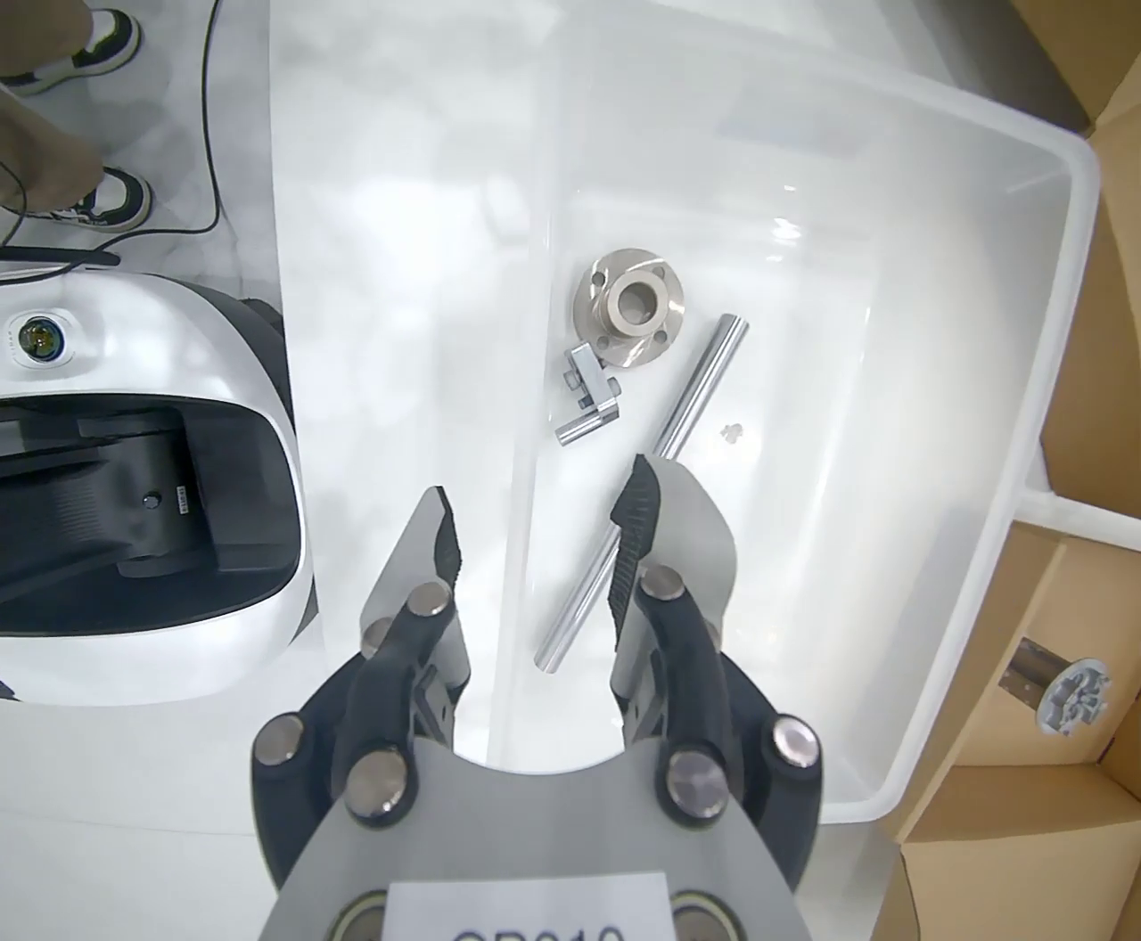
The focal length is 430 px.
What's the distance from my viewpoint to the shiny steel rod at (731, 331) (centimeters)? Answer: 22.4 cm
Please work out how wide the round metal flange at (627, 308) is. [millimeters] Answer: 54 mm
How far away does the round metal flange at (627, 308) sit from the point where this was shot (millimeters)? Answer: 210 mm
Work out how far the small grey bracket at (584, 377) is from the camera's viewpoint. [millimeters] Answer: 215 mm
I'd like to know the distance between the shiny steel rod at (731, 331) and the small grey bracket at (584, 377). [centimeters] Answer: 8.4 cm
